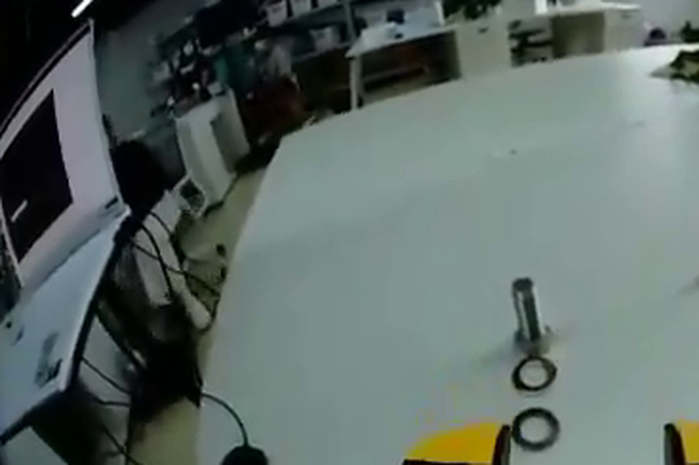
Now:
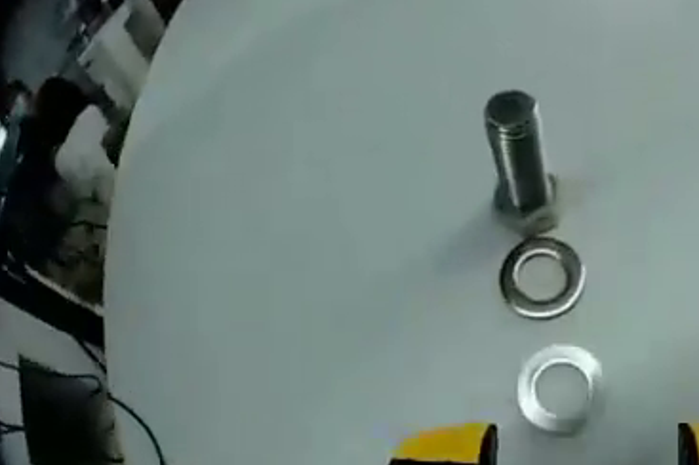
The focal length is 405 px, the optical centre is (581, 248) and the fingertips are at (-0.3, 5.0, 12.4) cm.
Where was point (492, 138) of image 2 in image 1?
[515, 300]
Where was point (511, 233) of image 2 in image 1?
[522, 352]
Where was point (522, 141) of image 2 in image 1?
[528, 304]
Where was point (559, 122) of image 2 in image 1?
[559, 293]
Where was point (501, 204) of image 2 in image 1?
[519, 337]
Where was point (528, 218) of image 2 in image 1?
[530, 345]
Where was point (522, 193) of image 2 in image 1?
[530, 332]
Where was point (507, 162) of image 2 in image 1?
[523, 315]
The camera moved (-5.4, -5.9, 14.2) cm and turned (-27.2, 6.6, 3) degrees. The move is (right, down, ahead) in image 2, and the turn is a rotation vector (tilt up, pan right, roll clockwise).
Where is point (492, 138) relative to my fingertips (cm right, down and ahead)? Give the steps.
In image 1: (515, 300)
Lens distortion: small
Corrected for the turn = (515, 300) rotated by (27.2, -6.6, -3) degrees = (458, 105)
Parallax in x = 458 − 492 = -34 px
Pixels from centre = 458 − 581 = -123 px
Depth = (focal length × move right − pixels from centre × move ahead) ÷ parallax = (405 × (-5.4) − (-123) × 14.2) ÷ (-34) = (-2187 − (-1746.6)) ÷ (-34) = -440.4 ÷ (-34) = 13.0 cm
Right of the camera ≈ -3.0 cm
Down from the camera ≈ -3.7 cm
Offset = (right, down, depth) − fingertips = (-3.0, -3.7, 13.0) − (-0.3, 5.0, 12.4) = (-2.7, -8.7, 0.6) cm
Would the fingertips close on that exact spot? no
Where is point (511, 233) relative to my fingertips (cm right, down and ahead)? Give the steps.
In image 1: (522, 352)
Lens distortion: too large to triangulate
Estimated depth ≈ 18.2 cm
Right of the camera = (x − centre x) × depth ÷ focal length = (511 − 581) × 18.2 ÷ 405 = -3.1 cm
Down from the camera = (y − centre y) × depth ÷ focal length = (233 − 248) × 18.2 ÷ 405 = -0.7 cm
Offset = (right, down, depth) − fingertips = (-3.1, -0.7, 18.2) − (-0.3, 5.0, 12.4) = (-2.8, -5.7, 5.8) cm
Would the fingertips close on that exact spot? no
